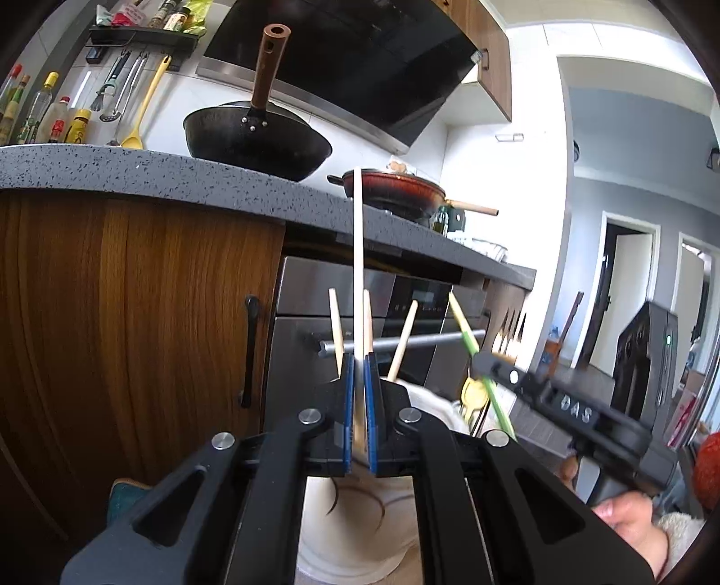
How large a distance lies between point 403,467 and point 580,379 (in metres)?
3.41

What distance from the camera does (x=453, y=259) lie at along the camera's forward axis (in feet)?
1.68

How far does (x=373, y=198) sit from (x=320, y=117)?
0.43 meters

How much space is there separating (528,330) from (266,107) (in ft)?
3.76

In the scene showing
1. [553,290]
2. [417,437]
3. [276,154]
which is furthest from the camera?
[553,290]

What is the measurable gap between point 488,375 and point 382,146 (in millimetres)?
1100

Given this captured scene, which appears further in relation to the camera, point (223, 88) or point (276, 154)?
point (223, 88)

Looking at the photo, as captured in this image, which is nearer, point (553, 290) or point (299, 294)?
point (299, 294)

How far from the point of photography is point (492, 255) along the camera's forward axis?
957 millimetres

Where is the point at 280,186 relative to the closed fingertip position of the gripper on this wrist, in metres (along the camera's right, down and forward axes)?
(-0.081, -0.149, 0.140)

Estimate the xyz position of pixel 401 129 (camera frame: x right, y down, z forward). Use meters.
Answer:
(0.181, -0.671, 0.971)

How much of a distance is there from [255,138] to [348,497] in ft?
1.72

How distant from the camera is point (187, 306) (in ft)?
0.86

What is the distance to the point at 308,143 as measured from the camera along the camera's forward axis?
0.49 m

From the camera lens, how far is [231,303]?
0.30 meters

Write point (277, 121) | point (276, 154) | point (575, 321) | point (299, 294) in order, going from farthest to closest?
point (575, 321) > point (276, 154) > point (277, 121) > point (299, 294)

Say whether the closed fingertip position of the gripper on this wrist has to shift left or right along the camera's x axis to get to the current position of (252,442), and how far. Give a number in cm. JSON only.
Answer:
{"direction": "left", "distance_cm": 3.1}

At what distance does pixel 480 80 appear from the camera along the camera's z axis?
2.595ft

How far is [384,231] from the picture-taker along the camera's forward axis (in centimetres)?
38.0

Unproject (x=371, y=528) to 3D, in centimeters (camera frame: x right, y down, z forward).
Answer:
(0.7, 11.1, 9.7)

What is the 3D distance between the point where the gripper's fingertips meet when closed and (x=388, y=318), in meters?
0.35

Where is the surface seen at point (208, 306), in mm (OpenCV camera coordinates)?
(-166, 12, 280)

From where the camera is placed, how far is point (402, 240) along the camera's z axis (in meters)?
0.41

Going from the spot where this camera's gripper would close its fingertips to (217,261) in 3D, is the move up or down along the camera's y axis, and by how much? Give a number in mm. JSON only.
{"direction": "up", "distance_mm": 71}

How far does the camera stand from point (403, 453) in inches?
2.64

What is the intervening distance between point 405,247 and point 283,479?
391mm

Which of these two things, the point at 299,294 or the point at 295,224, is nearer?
the point at 295,224
